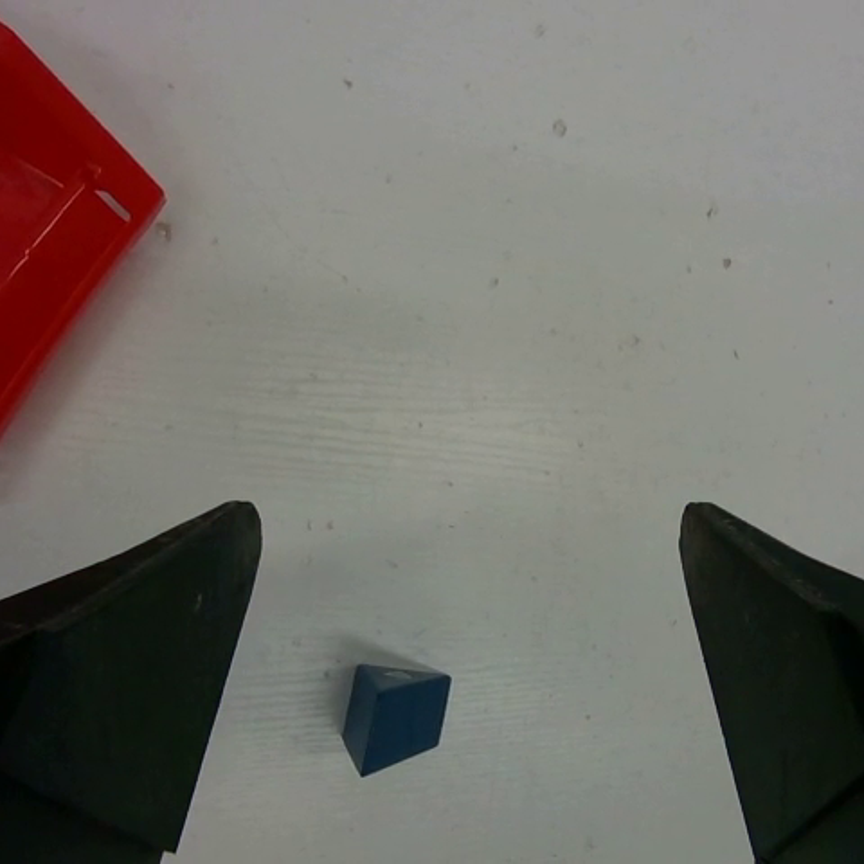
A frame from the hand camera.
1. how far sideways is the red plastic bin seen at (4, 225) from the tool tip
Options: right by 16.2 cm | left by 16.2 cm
left by 16.2 cm
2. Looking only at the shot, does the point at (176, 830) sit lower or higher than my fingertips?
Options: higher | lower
lower
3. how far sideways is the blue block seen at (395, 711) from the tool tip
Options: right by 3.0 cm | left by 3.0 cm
left by 3.0 cm
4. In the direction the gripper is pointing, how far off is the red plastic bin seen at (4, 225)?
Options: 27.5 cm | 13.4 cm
13.4 cm
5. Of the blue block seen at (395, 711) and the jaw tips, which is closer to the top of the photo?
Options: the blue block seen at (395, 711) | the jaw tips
the jaw tips
